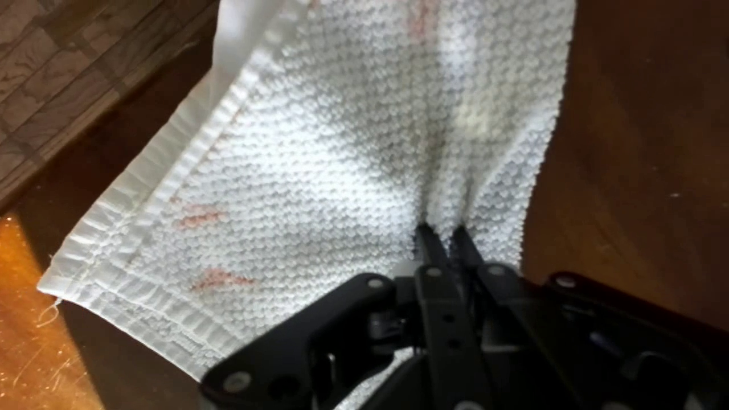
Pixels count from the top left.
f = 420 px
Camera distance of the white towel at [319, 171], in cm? ~15.9 cm
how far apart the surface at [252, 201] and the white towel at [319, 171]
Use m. ~0.029 m
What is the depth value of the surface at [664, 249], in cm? ~17.6 cm
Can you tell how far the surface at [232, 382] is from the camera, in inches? ~3.3 in
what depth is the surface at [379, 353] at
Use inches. ~4.8 in
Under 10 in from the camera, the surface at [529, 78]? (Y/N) Y
